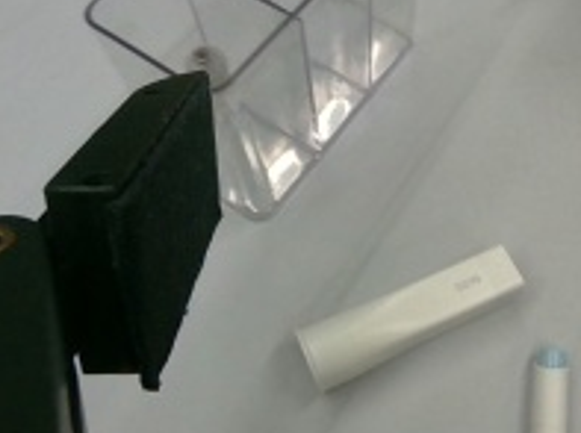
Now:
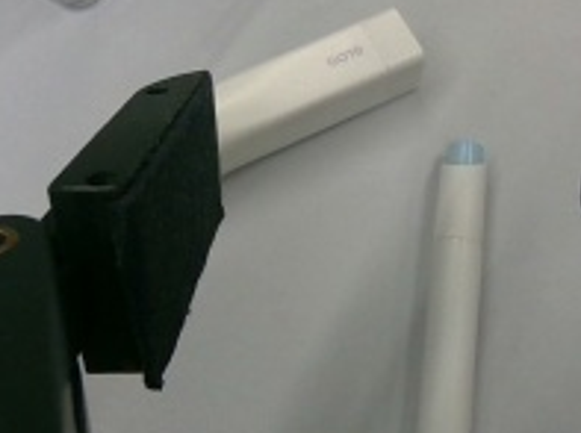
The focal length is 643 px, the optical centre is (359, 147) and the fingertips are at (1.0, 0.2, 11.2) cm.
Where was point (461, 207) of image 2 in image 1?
[550, 402]
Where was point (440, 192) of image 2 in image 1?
[534, 388]
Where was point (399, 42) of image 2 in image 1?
[506, 273]
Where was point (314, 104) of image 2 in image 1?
[444, 320]
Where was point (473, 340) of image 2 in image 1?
out of view
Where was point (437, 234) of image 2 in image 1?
[532, 422]
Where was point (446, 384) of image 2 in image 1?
out of view
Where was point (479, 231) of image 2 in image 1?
[564, 421]
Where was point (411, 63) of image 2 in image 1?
[514, 289]
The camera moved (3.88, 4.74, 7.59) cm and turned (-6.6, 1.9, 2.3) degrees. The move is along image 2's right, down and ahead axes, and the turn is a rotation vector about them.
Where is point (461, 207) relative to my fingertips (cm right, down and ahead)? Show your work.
In image 1: (550, 402)
Lens distortion: small
Corrected for the turn = (550, 402) rotated by (6.6, -1.9, -2.3) degrees = (529, 311)
Shift in y = 311 - 207 = 104 px
Pixels from centre = 311 - 147 = 164 px
Depth = (focal length * move down - pixels from centre * move ahead) / shift = (643 * 4.74 - 164 * 7.59) / 104 = (3047.82 - 1244.76) / 104 = 1803.06 / 104 = 17.3 cm
Right of the camera = (x - centre x) * depth / focal length = (461 - 359) * 17.3 / 643 = 2.7 cm
Down from the camera = (y - centre y) * depth / focal length = (207 - 147) * 17.3 / 643 = 1.6 cm
From the fingertips = (right, down, depth) - fingertips = (2.7, 1.6, 17.3) - (1.0, 0.2, 11.2) = (1.7, 1.4, 6.1) cm
If I closed now, would that point be between the fingertips? no
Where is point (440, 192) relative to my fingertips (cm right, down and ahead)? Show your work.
In image 1: (534, 388)
Lens distortion: small
Corrected for the turn = (534, 388) rotated by (6.6, -1.9, -2.3) degrees = (513, 299)
Shift in y = 299 - 192 = 107 px
Pixels from centre = 299 - 147 = 152 px
Depth = (focal length * move down - pixels from centre * move ahead) / shift = (643 * 4.74 - 152 * 7.59) / 107 = (3047.82 - 1153.68) / 107 = 1894.14 / 107 = 17.7 cm
Right of the camera = (x - centre x) * depth / focal length = (440 - 359) * 17.7 / 643 = 2.2 cm
Down from the camera = (y - centre y) * depth / focal length = (192 - 147) * 17.7 / 643 = 1.2 cm
From the fingertips = (right, down, depth) - fingertips = (2.2, 1.2, 17.7) - (1.0, 0.2, 11.2) = (1.2, 1.0, 6.5) cm
If I closed now, would that point be between the fingertips? no
